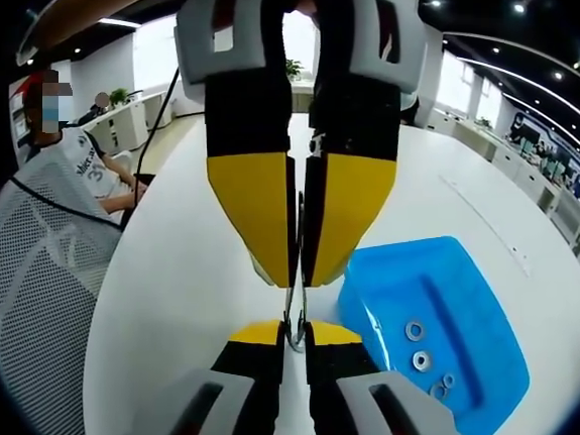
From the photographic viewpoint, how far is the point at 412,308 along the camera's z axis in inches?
6.09

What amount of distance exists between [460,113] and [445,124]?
2.404 meters

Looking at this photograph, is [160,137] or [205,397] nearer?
[205,397]

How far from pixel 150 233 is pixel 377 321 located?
25.8 cm

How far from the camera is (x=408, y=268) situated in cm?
16.2

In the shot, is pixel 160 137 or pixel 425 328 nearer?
pixel 425 328

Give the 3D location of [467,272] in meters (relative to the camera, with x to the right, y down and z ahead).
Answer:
(0.154, 0.046, 0.133)

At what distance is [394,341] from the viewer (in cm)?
13.2

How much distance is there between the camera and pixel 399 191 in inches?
12.34

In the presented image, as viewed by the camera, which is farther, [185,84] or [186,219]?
[186,219]

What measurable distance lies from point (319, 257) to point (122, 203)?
0.774 m

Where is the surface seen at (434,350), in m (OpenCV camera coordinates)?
(0.119, 0.109, 0.120)

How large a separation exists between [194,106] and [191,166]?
14.389 feet

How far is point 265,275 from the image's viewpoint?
7.0 cm

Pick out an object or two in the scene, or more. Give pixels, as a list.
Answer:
- tweezers (294, 309)
- shallow blue container (482, 313)

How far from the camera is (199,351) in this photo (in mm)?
125

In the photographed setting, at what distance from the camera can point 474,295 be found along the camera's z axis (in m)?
0.120

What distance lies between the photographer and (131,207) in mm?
596
